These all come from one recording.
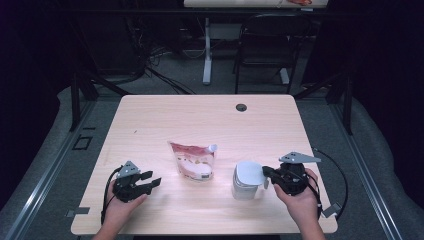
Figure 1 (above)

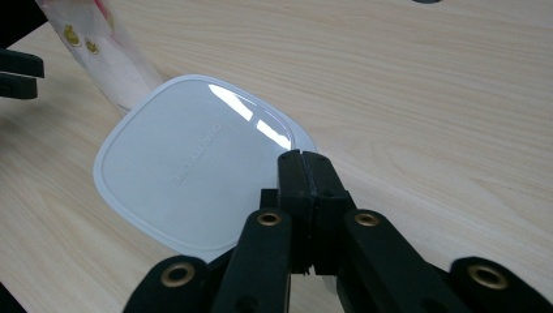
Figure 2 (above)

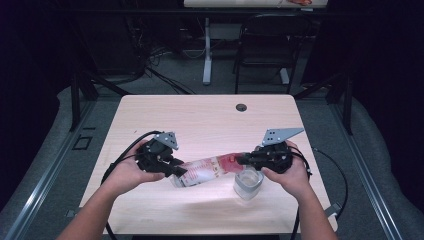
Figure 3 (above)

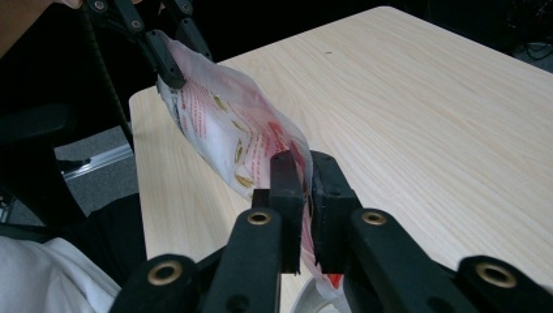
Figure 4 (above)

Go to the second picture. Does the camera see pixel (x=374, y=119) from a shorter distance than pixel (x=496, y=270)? No
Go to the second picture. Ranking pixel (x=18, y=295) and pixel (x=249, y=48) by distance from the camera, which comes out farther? Pixel (x=249, y=48)
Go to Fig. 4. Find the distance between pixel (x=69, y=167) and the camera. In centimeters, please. 132 centimetres
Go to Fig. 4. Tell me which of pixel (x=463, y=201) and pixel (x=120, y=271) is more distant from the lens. Pixel (x=120, y=271)
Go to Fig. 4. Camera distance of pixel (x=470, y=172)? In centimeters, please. 32 centimetres
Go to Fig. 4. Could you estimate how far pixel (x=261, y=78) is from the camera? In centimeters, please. 51 centimetres
